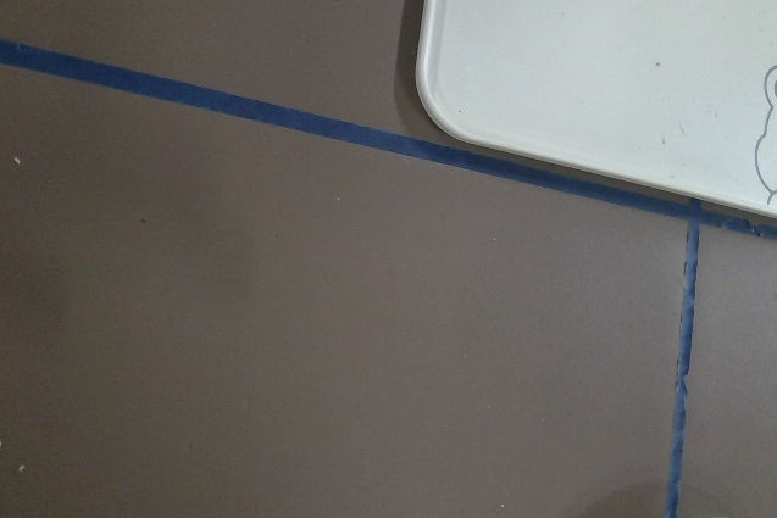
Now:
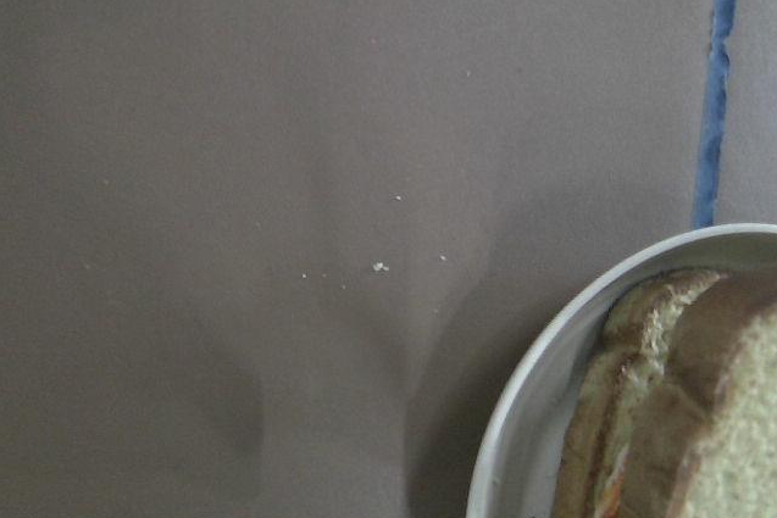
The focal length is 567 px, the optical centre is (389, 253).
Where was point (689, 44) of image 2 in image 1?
[665, 388]
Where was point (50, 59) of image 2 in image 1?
[313, 447]
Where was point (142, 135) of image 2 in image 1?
[362, 489]
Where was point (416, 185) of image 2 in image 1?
[514, 499]
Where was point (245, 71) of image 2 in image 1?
[421, 440]
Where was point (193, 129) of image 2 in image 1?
[391, 481]
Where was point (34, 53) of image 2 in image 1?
[304, 445]
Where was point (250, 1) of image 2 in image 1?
[425, 396]
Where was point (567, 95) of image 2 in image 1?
[598, 430]
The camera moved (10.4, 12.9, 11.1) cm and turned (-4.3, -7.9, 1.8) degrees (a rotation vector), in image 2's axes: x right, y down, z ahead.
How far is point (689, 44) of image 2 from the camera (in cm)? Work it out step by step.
Match in image 1: (665, 388)
Lens distortion: small
Corrected for the turn = (665, 388) rotated by (4.3, 7.9, -1.8) degrees = (768, 342)
Parallax in y = 342 - 44 = 298 px
Pixels from centre = 342 - 253 = 89 px
Depth = (focal length × move down - pixels from centre × move ahead) / parallax = (567 × 12.9 - 89 × 11.1) / 298 = (7314.3 - 987.9) / 298 = 6326.4 / 298 = 21.2 cm
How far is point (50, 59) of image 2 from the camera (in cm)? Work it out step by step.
Match in image 1: (313, 447)
Lens distortion: small
Corrected for the turn = (313, 447) rotated by (4.3, 7.9, -1.8) degrees = (398, 400)
Parallax in x = 398 - 50 = 348 px
Pixels from centre = 398 - 389 = 9 px
Depth = (focal length × move right - pixels from centre × move ahead) / parallax = (567 × 10.4 - 9 × 11.1) / 348 = (5896.8 - 99.9) / 348 = 5796.9 / 348 = 16.7 cm
